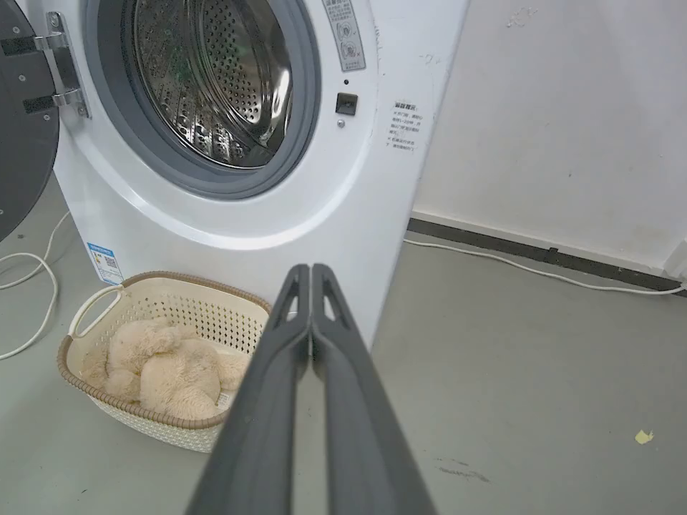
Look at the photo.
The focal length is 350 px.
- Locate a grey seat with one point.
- grey seat not found
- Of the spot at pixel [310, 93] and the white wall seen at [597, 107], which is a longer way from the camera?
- the white wall seen at [597, 107]
